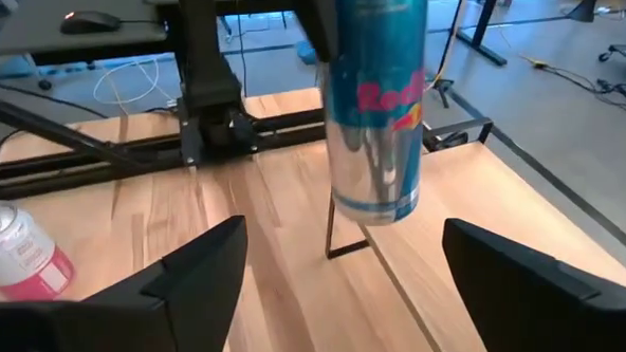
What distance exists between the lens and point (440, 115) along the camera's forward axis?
2218mm

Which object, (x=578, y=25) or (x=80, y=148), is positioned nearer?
(x=80, y=148)

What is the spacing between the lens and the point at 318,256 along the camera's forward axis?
0.470 m

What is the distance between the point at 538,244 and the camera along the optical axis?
0.310m

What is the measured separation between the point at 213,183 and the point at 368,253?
272 millimetres

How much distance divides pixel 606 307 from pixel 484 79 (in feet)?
9.633

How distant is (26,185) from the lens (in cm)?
53.1

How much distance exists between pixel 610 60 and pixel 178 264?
12.934ft

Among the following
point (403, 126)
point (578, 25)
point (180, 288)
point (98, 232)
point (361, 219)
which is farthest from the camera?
point (578, 25)

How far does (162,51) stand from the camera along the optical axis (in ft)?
2.879

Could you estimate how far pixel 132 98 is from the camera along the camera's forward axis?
219.2cm

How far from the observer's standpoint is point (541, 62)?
2781 mm

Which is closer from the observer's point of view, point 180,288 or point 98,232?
point 180,288

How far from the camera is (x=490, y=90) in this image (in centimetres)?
247.1

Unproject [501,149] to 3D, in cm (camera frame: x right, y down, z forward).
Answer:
(111.2, -15.6, 197.7)

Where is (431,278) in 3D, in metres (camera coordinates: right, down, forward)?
(0.100, 0.086, 0.284)

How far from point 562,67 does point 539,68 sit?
0.189 m

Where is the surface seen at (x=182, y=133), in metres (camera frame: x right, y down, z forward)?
(-0.232, -0.076, 0.614)

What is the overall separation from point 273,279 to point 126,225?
0.761 feet

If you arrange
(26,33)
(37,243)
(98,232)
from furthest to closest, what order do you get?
(26,33), (98,232), (37,243)

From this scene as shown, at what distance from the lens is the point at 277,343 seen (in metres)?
0.387

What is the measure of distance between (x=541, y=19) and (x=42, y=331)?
449.6 centimetres

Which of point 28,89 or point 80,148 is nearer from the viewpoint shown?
point 80,148
